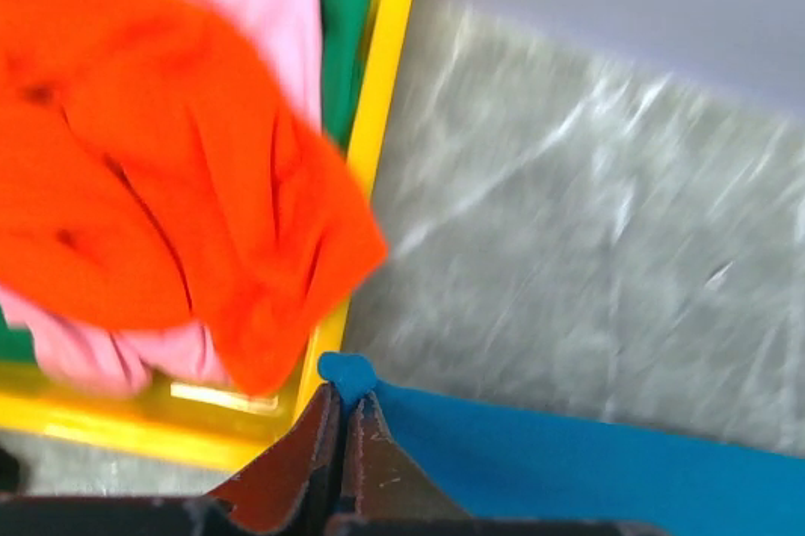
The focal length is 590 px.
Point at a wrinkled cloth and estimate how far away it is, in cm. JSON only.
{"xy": [236, 227], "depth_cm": 22.1}
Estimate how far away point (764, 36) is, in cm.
28.4
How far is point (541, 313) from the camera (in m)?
0.291
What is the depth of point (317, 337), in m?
0.219
